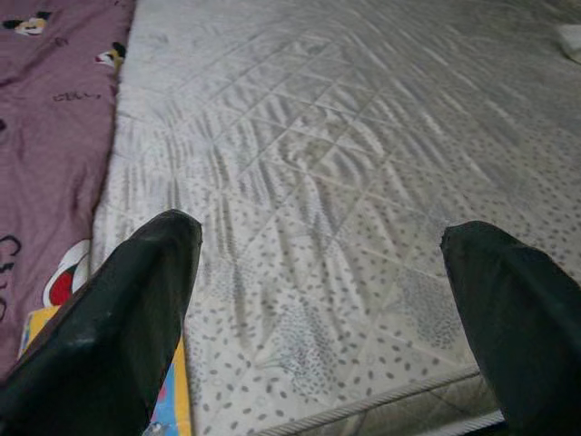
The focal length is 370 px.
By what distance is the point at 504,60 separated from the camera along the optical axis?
0.869 metres

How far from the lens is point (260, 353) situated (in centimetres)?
41.3

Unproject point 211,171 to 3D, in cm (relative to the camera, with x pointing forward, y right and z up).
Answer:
(61.3, -13.5, 7.1)

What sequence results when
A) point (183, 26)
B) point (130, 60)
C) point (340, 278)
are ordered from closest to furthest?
point (340, 278)
point (130, 60)
point (183, 26)

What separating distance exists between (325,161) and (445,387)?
0.374 meters

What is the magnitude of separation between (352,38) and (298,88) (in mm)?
285

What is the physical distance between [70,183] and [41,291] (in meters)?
0.190

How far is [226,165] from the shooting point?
620 mm

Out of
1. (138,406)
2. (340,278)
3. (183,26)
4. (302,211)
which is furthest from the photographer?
(183,26)

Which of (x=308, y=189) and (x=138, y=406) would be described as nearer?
(x=138, y=406)

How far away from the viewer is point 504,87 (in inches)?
30.86

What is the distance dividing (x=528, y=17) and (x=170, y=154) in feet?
3.470

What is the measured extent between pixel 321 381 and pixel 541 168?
504 millimetres

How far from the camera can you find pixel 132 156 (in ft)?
2.110

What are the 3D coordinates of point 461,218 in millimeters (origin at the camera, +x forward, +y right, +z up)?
(534, 245, -7)

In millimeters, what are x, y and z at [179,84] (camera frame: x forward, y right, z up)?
(802, -246, 283)

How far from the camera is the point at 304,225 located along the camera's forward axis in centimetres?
53.2

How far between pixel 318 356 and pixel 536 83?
77.2 cm

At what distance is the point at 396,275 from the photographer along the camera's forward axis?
474 millimetres

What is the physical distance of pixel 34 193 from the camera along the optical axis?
55.9cm

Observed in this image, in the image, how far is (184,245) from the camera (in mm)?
85

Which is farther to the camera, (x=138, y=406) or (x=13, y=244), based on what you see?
(x=13, y=244)
